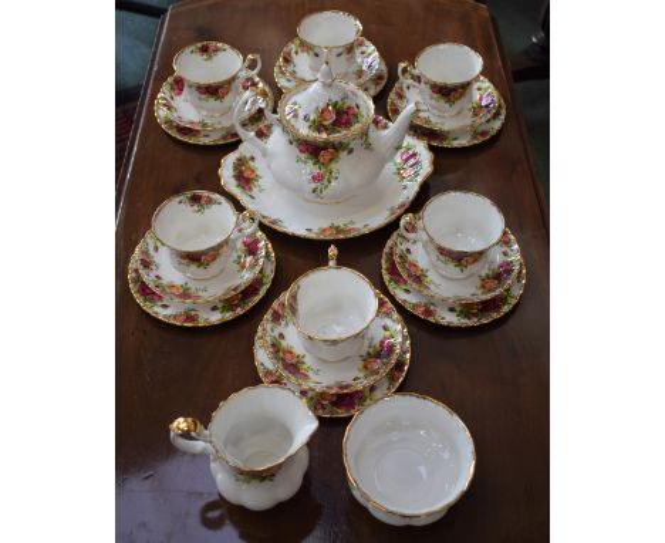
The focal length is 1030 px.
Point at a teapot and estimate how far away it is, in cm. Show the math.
Pixel: (324, 138)
Opposite edges: (235, 125), (398, 147)
Size in the image = sqrt((398 - 235)^2 + (147 - 125)^2) = 164 px
True size ≈ 19.1 cm
Depth = focal length * true size / size in the image = 1030 * 19.1 / 164 = 120.0 cm
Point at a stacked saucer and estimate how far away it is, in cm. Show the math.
Pixel: (333, 341)
Opposite edges: (266, 314), (407, 370)
Size in the image = sqrt((407 - 266)^2 + (370 - 314)^2) = 152 px
True size ≈ 15.9 cm
Depth = focal length * true size / size in the image = 1030 * 15.9 / 152 = 107.7 cm
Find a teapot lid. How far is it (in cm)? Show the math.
Pixel: (326, 110)
Opposite edges: (277, 110), (372, 108)
Size in the image = sqrt((372 - 277)^2 + (110 - 108)^2) = 95 px
True size ≈ 10.9 cm
Depth = focal length * true size / size in the image = 1030 * 10.9 / 95 = 118.2 cm
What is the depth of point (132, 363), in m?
1.11
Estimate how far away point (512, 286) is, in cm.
115.8
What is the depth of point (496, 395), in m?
1.08
